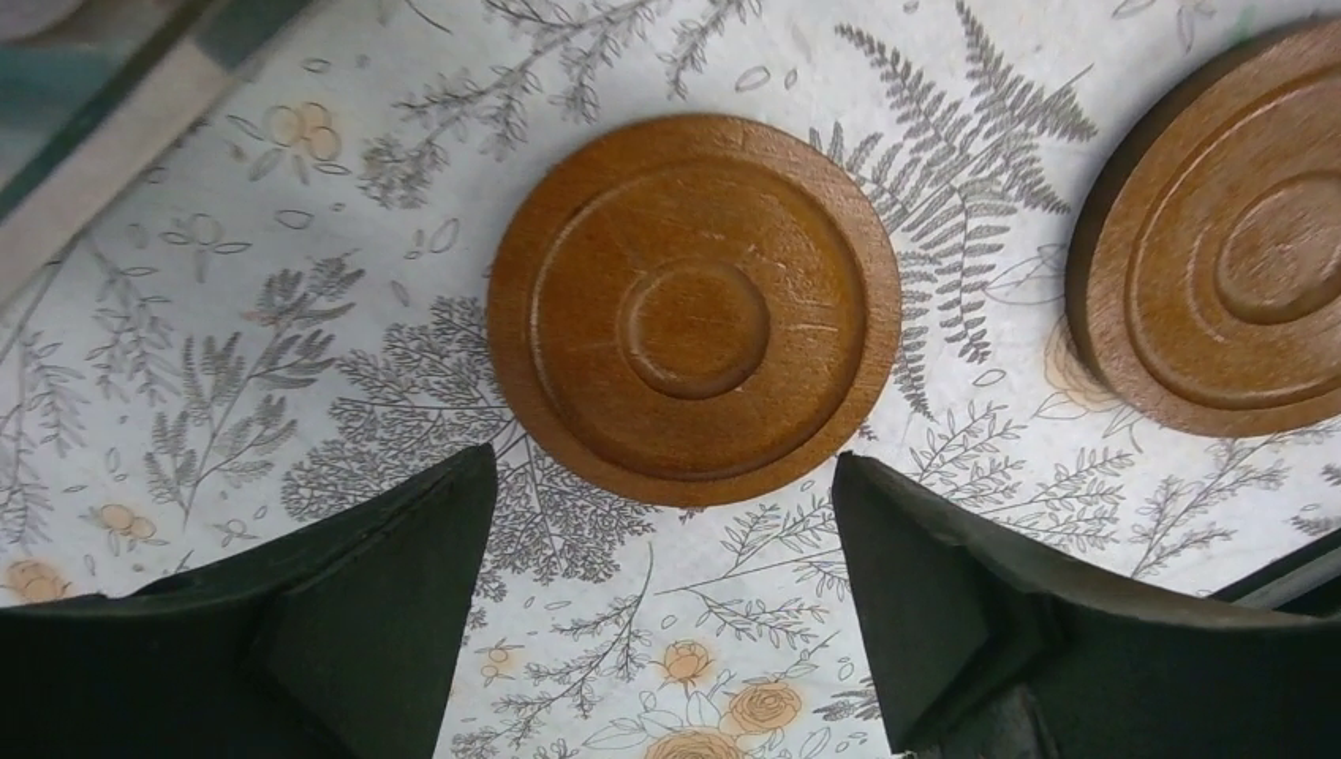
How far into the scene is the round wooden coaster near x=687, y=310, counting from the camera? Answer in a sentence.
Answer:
I'd estimate 181 millimetres.
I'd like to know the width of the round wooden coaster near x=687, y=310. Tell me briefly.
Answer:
Something like 107 millimetres.
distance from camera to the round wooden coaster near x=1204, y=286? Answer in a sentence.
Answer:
The depth is 179 millimetres.
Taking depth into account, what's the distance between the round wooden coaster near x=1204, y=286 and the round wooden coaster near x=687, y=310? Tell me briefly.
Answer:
Close to 138 millimetres.
